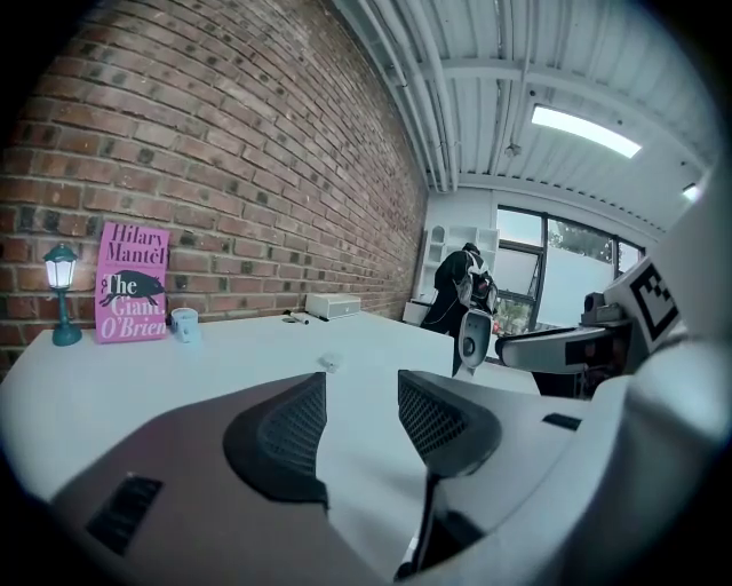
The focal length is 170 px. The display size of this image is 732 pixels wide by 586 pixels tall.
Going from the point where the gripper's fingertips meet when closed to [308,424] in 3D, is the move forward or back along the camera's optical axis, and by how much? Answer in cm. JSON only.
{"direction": "back", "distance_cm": 3.7}

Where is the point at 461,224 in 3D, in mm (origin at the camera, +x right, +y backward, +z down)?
(1595, -2504, -1069)

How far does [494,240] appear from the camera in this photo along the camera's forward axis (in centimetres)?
213.9

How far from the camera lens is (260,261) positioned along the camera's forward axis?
1.719 ft

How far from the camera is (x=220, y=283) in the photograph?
1.374 ft

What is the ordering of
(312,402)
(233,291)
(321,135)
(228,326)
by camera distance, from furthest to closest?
(321,135) → (233,291) → (228,326) → (312,402)

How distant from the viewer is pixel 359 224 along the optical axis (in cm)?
101.9

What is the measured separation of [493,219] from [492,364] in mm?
2272

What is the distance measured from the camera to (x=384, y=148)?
42.62 inches

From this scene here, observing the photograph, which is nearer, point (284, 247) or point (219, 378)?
point (219, 378)

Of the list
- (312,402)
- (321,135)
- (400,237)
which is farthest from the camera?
(400,237)

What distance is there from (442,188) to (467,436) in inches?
123.68

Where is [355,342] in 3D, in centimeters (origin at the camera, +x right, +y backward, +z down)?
(-2.6, -50.8, 15.9)

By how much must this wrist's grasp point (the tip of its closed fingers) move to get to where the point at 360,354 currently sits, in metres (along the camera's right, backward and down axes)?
(-0.016, -0.329, 0.116)

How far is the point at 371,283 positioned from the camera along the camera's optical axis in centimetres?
131.8

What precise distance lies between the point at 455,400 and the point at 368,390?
272 mm

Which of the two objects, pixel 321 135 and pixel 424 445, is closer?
pixel 424 445

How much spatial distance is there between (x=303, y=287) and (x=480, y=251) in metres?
2.520

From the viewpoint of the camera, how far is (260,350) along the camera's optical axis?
0.342 m

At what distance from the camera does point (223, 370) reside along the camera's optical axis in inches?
9.44

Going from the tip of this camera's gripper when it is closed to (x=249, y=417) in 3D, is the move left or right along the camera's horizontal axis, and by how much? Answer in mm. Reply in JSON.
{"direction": "left", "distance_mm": 49}

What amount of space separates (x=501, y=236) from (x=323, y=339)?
127.31 inches

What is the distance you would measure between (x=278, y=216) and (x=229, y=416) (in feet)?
2.089

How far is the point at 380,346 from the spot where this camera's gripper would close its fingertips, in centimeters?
42.8

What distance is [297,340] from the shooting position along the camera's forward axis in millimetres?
443

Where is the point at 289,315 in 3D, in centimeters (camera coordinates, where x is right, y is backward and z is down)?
(-28.7, -63.8, 9.8)

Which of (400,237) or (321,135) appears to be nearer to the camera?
(321,135)
